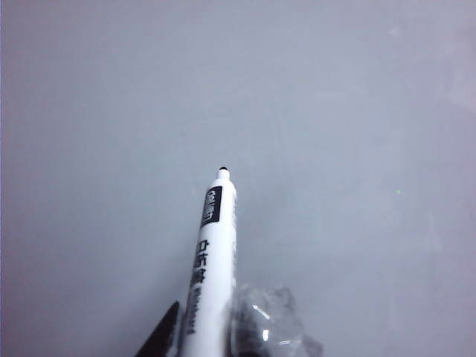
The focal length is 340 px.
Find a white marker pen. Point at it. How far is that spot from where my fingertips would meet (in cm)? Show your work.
Where the fingertips would meet: pixel (210, 309), depth ≈ 9.6 cm
White marker pen: pixel (205, 331), depth ≈ 8.5 cm
Forward = object depth - fingertip depth = 8.5 - 9.6 = -1.1 cm
Right of the fingertips ≈ 0.0 cm
Down from the fingertips ≈ 0.1 cm
Straight-line distance = sqrt(forward^2 + right^2 + down^2) = sqrt((-1.1)^2 + 0.0^2 + 0.1^2) = 1.1 cm
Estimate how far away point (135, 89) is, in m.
0.334
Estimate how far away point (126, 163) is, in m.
0.367
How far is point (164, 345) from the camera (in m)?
0.079
